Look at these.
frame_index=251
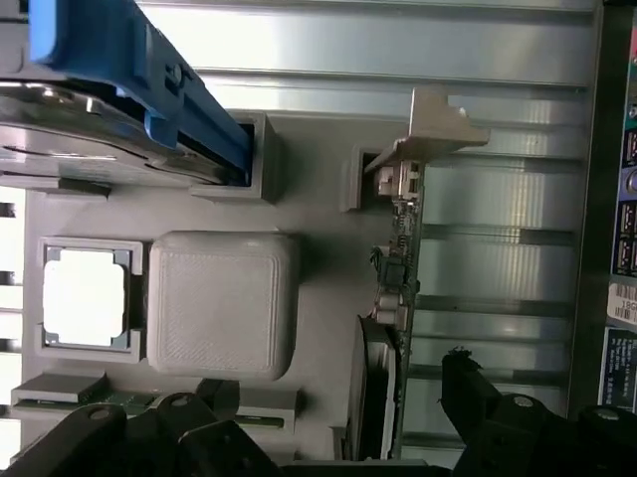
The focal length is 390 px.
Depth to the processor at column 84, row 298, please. ~20.1 cm
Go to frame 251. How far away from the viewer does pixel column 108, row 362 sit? ~21.6 cm
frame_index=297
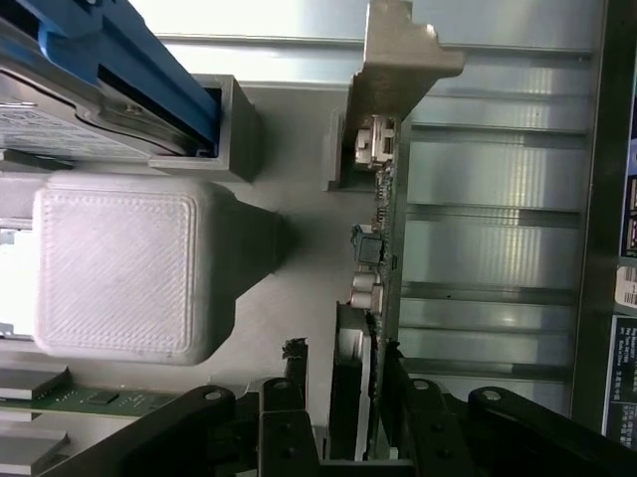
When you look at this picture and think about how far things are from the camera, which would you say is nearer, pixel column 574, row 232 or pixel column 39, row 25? pixel column 39, row 25
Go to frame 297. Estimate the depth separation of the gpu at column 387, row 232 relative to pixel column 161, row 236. ~6.7 cm
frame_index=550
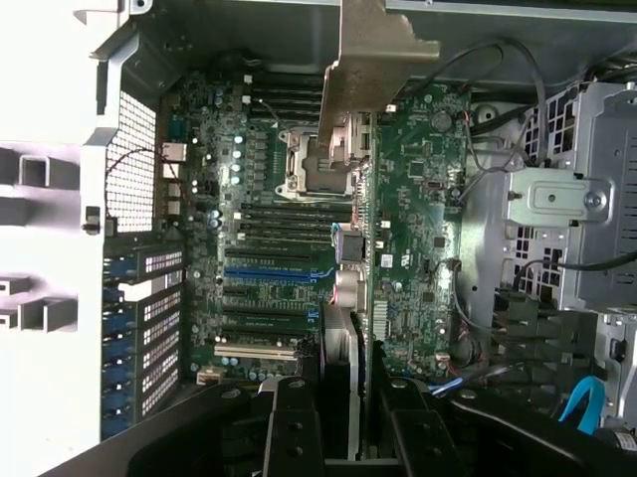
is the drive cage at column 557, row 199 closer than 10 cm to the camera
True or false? false
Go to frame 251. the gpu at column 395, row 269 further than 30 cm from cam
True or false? false
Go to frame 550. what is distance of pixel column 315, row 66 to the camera ~38.4 cm
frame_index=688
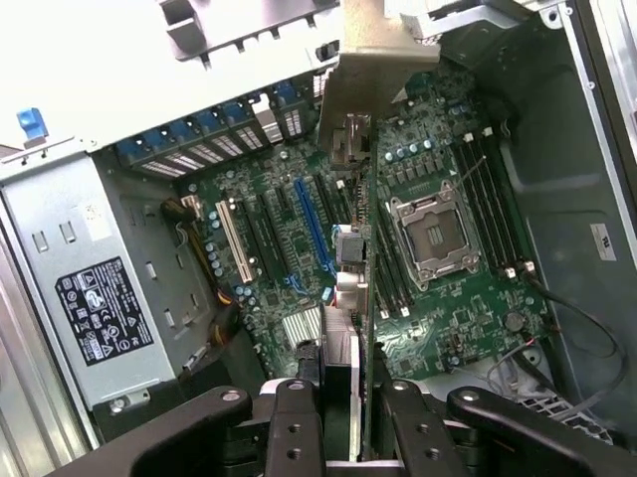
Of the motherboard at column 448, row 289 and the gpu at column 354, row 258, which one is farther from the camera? the motherboard
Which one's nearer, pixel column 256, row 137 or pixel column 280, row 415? pixel column 280, row 415
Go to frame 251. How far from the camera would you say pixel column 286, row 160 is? ~21.1 cm
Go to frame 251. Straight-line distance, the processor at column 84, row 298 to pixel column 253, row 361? ~16.7 cm
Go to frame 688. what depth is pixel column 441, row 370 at ~41.3 cm
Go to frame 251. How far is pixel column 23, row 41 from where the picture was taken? ~6.4 cm
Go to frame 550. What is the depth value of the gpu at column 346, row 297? ~14.8 cm
